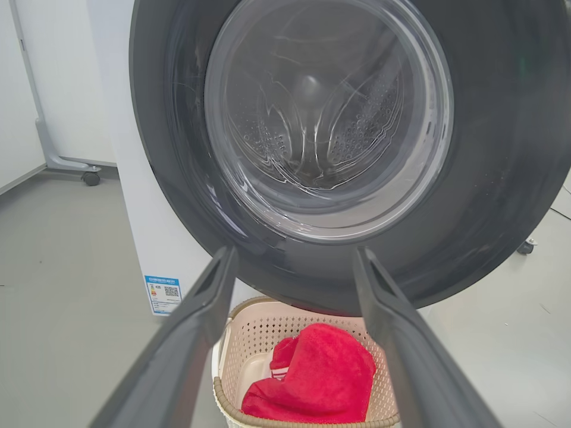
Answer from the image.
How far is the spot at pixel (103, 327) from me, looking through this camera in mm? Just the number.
529
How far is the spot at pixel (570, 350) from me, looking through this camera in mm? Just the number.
534
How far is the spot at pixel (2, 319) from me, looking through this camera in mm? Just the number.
512
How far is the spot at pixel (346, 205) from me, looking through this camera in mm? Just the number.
428
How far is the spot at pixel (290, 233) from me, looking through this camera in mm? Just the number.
434
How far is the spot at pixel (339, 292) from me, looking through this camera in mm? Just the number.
397
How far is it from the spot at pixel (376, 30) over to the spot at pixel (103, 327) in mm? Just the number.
640
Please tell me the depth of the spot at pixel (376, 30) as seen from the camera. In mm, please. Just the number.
343
